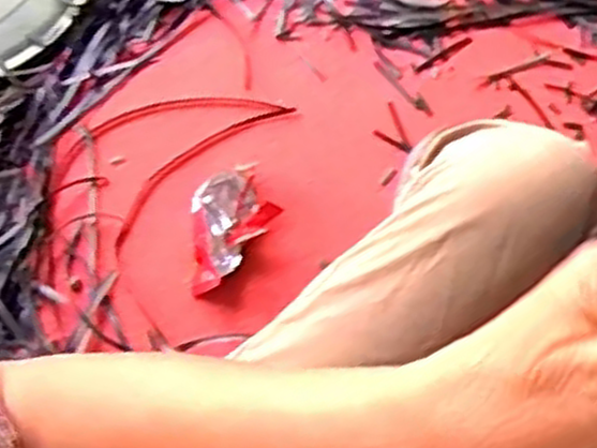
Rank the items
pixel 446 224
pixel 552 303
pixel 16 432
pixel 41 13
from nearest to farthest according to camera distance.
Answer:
pixel 552 303, pixel 16 432, pixel 446 224, pixel 41 13

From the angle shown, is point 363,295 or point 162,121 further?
point 162,121

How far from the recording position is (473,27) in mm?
1188

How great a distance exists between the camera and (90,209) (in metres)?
1.107

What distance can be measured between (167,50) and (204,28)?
0.062m

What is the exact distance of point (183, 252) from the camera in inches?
41.76

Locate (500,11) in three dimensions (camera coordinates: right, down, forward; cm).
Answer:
(28.7, -30.3, 119.6)

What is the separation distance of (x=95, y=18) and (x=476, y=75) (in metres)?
0.549

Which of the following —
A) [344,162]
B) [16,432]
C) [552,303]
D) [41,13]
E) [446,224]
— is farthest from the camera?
[41,13]

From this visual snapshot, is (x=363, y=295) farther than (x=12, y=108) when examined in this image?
No

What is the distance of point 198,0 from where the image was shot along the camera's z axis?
1245 millimetres

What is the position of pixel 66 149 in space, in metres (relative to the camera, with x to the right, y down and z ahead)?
(-0.309, -0.099, 1.154)

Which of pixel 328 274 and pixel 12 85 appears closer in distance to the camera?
pixel 328 274

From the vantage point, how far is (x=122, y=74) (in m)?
1.219

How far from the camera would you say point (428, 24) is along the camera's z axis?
119.2 cm

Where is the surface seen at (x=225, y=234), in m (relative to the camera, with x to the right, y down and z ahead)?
(-0.089, 0.013, 1.048)

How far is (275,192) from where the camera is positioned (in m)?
1.124

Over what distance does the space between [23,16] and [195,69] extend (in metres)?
0.258

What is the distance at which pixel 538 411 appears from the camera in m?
0.237

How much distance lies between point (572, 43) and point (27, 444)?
39.82 inches

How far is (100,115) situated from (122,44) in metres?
0.119

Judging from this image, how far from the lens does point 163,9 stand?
1244 mm

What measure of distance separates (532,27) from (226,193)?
0.497 m
